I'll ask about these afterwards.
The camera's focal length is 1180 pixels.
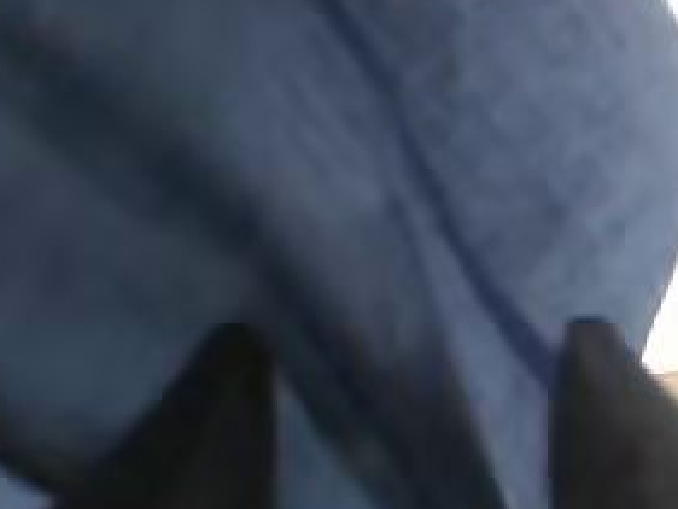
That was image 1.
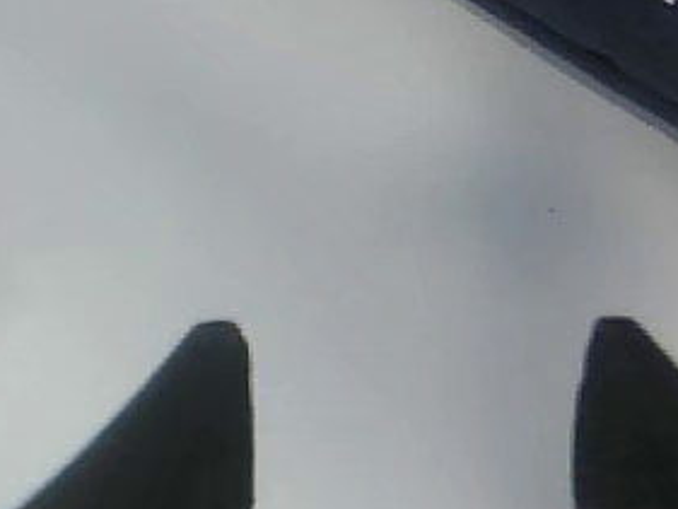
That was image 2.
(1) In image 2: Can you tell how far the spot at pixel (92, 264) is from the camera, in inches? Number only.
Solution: 12
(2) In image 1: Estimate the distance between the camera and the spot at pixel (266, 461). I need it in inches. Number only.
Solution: 4
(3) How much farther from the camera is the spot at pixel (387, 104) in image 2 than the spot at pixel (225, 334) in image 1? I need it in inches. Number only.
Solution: 8
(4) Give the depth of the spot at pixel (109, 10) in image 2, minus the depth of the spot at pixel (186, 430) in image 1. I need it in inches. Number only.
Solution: 9
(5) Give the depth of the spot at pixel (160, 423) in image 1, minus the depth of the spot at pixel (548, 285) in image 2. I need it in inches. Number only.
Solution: -8
